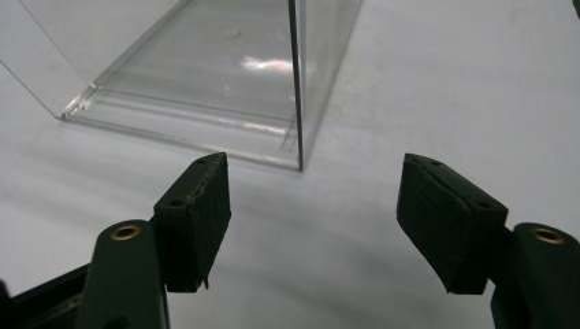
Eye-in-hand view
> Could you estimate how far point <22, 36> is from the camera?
About 15.4 centimetres.
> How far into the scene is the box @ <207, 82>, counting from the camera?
19.7 centimetres.
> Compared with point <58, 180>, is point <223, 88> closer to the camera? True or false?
False.
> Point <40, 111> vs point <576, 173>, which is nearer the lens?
Point <576, 173>, it seems.
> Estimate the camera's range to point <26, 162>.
16.6 centimetres from the camera.
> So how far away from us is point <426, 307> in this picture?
11.0 centimetres, roughly.
